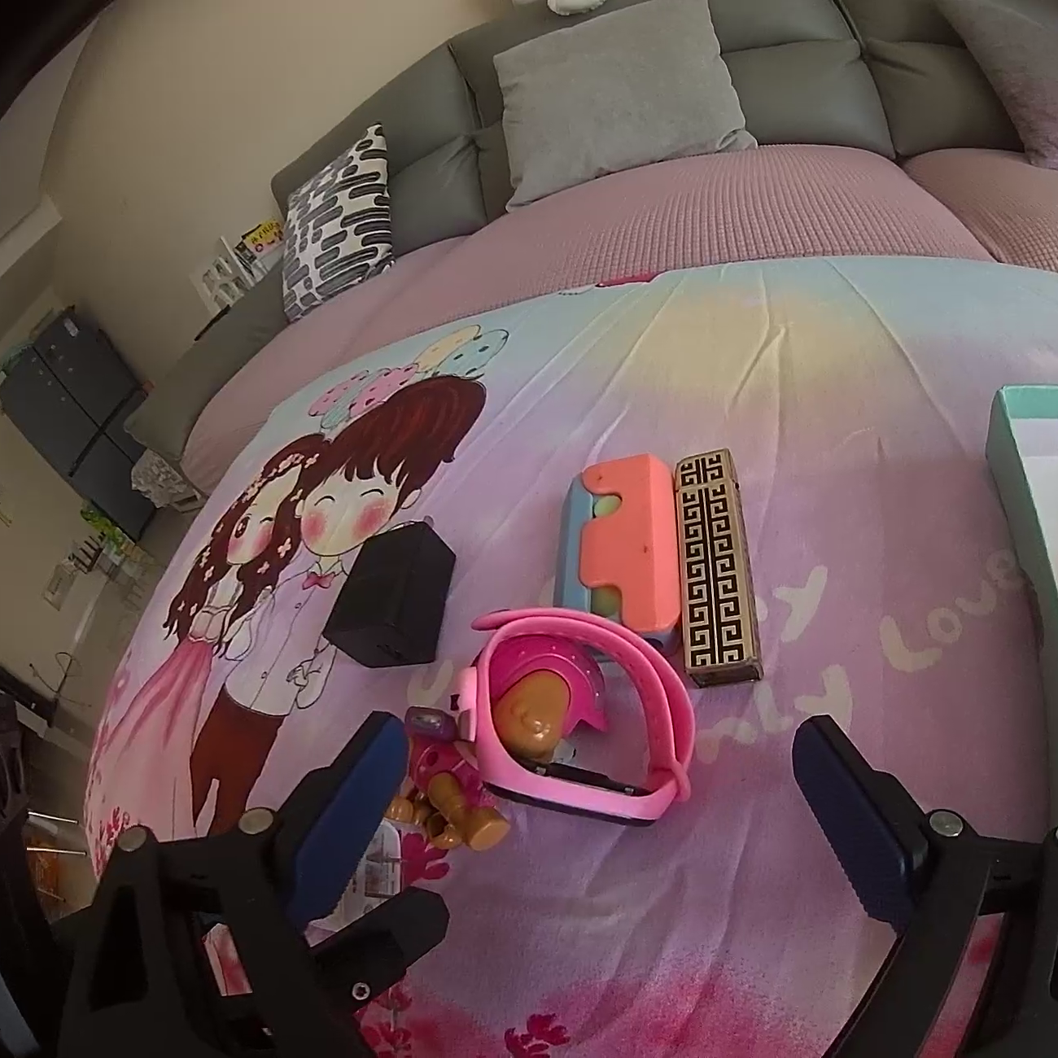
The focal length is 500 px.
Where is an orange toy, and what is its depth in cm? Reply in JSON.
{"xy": [629, 545], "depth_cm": 15.6}
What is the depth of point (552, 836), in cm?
13.0
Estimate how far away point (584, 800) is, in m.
0.11
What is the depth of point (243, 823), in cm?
6.4
